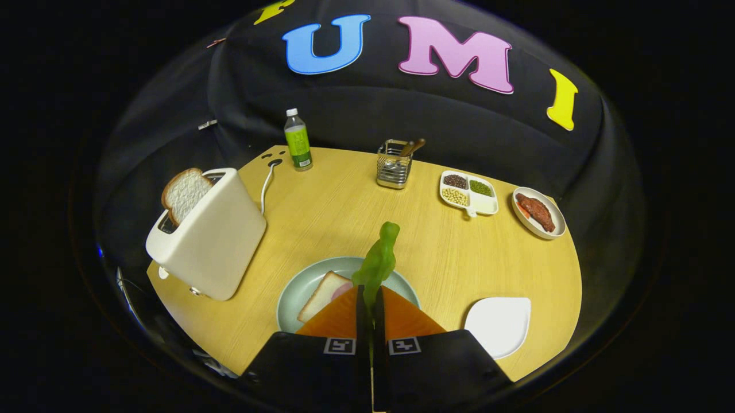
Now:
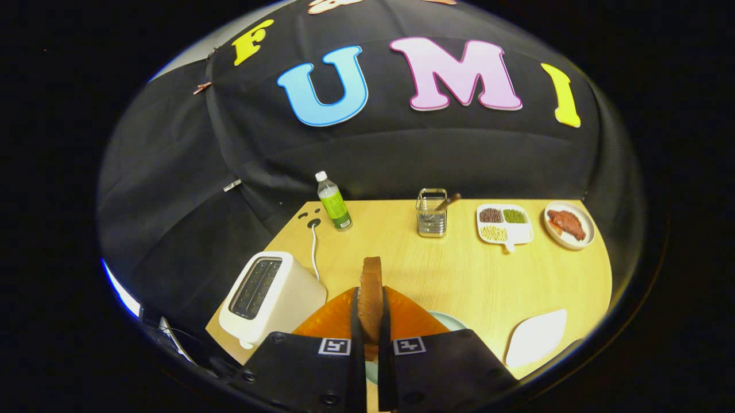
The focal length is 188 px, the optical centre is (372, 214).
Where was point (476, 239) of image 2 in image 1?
[436, 198]
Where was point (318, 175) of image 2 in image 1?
[289, 111]
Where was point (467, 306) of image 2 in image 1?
[415, 265]
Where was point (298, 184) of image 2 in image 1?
[270, 128]
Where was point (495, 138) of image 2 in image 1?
[478, 112]
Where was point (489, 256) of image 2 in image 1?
[447, 217]
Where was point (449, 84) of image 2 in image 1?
[443, 58]
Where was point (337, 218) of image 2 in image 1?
[297, 155]
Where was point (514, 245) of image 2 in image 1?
[476, 212]
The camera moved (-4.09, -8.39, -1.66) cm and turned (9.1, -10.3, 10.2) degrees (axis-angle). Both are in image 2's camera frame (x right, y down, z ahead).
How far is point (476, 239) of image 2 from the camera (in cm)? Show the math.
In image 1: (436, 198)
Lens distortion: too large to triangulate
Depth by eye ≈ 43.6 cm
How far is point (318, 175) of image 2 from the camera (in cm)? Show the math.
In image 1: (289, 111)
Lens distortion: too large to triangulate
Depth by eye ≈ 50.2 cm
